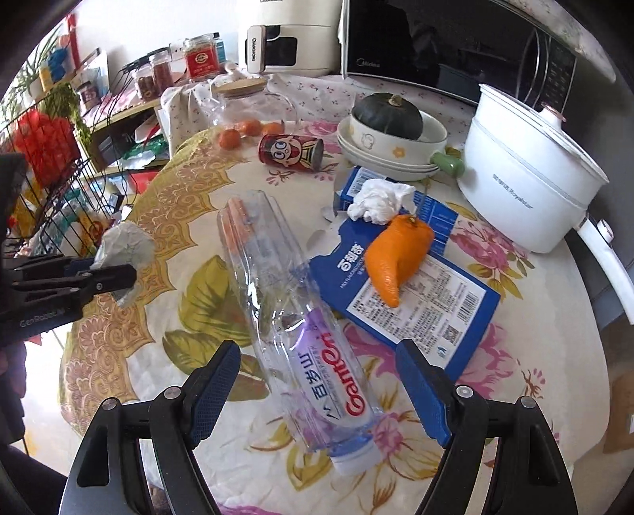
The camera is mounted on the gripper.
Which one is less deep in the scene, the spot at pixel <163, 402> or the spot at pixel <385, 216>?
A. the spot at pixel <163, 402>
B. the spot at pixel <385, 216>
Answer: A
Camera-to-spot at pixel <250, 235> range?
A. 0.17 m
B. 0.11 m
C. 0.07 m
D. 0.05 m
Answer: A
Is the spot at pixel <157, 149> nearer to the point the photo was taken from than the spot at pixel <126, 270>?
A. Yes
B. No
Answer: B
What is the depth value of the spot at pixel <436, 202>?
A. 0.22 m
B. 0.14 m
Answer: A
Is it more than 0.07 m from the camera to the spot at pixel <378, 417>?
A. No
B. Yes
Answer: B
